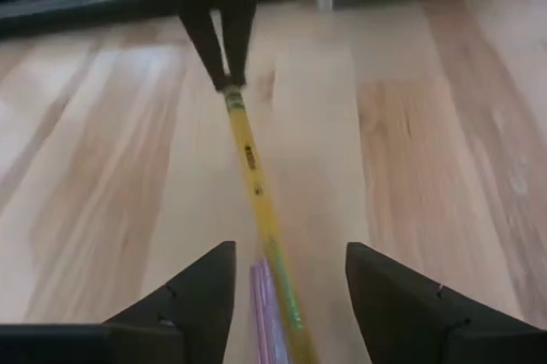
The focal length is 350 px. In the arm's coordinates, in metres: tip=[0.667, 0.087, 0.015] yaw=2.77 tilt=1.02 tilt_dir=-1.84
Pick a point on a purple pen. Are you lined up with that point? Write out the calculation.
Purple pen: pixel (263, 294)
Where the gripper would land if it went straight down: (297, 280)
Offset right in the image ≈ -0.012 m
Offset up in the image ≈ -0.005 m
Image right, in the arm's axes = (cos(yaw), sin(yaw)) = (cos(2.77), sin(2.77)) = (-0.932, 0.363)
Image up, in the arm's axes = (-sin(yaw), cos(yaw)) = (-0.363, -0.932)
Move = offset right × image right + offset up × image up = -0.012 × (-0.932, 0.363) + (-0.005) × (-0.363, -0.932) = (0.013, 0.000) m
Target = tip + move = (0.667, 0.087) + (0.013, 0.000) = (0.680, 0.087) m
Distance to move = √(0.013² + 0.000²) = 0.013 m
Lined up (within 0.02 m)? 0.013 < 0.02, so yes
